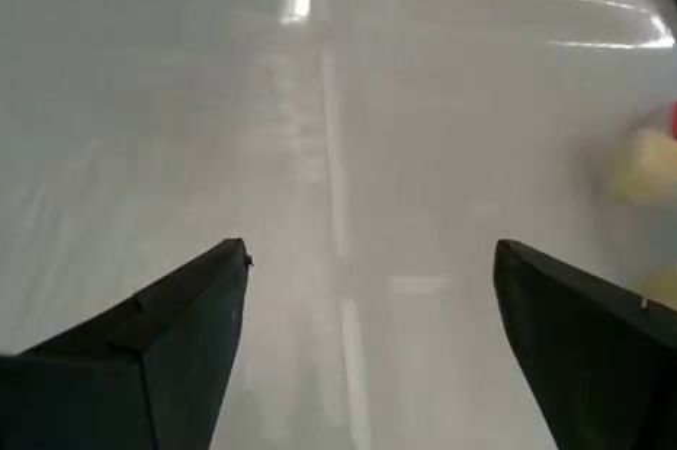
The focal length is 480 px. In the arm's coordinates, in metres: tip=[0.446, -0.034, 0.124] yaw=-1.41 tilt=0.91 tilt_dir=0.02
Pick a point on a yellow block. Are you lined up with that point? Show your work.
Yellow block: pixel (654, 158)
Spot straight below the gripper: (297, 367)
Offset right in the picture ~ 0.190 m
Offset up in the picture ~ 0.108 m
Picture right, in the arm's axes = (cos(yaw), sin(yaw)) = (cos(-1.41), sin(-1.41)) = (0.160, -0.987)
Picture up, in the arm's axes = (-sin(yaw), cos(yaw)) = (0.987, 0.160)
Move = offset right * picture right + offset up * picture up = 0.190 * (0.160, -0.987) + 0.108 * (0.987, 0.160) = (0.137, -0.170) m
Target = tip + move = (0.446, -0.034) + (0.137, -0.170) = (0.583, -0.204) m
Length of the move = sqrt(0.137**2 + (-0.170)**2) = 0.218 m
Lined up (within 0.02 m)? 0.218 >= 0.02, so no
